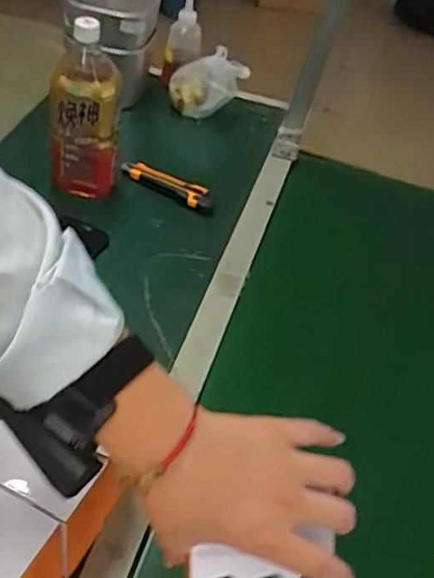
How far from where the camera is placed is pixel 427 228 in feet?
3.380

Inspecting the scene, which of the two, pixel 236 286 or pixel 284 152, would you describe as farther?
pixel 284 152

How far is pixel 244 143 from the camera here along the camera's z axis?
1135 millimetres

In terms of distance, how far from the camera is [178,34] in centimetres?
118.2

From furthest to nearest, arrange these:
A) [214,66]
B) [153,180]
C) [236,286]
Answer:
[214,66]
[153,180]
[236,286]

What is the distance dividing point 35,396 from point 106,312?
2.33 inches

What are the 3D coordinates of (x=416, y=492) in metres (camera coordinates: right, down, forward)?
(0.339, 0.350, 1.054)

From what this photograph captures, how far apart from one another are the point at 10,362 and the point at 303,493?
200 mm

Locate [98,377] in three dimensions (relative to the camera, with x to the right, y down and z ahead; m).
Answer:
(-0.064, 0.048, 0.328)

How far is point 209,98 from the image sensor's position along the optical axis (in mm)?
1121

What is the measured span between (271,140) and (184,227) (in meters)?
0.296

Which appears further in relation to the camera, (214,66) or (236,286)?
(214,66)

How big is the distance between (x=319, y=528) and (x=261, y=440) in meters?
0.072

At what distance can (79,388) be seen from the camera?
12.65 inches

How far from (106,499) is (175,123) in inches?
32.15

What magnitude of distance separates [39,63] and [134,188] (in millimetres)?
744

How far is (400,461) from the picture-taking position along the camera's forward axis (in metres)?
1.063

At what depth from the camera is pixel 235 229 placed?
92.2 cm

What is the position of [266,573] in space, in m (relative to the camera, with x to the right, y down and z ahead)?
(0.034, 0.189, 0.390)

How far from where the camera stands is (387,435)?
3.510 ft

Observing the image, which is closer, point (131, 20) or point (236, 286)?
point (236, 286)

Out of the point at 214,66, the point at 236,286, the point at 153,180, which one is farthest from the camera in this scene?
the point at 214,66

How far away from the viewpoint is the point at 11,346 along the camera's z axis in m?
0.313
